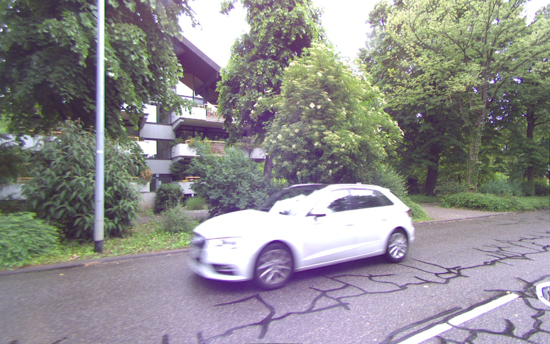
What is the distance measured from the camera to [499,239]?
6938mm

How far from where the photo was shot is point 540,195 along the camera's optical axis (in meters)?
18.1

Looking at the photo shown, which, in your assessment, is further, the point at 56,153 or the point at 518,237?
the point at 518,237

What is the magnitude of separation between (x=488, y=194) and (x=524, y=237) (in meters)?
10.0

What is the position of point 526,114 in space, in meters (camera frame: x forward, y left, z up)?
(21.21, -18.74, 4.29)

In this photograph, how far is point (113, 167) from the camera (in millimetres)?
6934

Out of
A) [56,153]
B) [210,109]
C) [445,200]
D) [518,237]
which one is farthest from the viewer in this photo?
[210,109]

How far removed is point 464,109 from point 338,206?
1771cm

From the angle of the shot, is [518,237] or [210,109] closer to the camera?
[518,237]

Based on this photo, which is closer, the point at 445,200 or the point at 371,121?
the point at 371,121

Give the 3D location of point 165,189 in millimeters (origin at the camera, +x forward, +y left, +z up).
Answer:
(10868, 4305, -565)

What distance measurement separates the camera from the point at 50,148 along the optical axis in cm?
641

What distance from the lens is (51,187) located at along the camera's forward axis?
639 centimetres

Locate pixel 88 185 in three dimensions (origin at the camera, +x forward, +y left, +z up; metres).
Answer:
(6.26, 4.19, -0.25)

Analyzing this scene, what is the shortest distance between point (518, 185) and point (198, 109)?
2302 centimetres

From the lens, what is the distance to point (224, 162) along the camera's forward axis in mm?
9354

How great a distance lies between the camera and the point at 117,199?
22.7ft

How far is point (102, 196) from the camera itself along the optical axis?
6692mm

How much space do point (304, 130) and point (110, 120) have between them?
7.02m

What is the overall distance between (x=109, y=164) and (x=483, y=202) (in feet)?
58.6

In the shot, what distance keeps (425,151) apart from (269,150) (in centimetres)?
1482

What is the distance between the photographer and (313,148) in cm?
886

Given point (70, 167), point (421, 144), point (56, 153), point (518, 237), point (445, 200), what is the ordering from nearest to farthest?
point (70, 167)
point (56, 153)
point (518, 237)
point (445, 200)
point (421, 144)
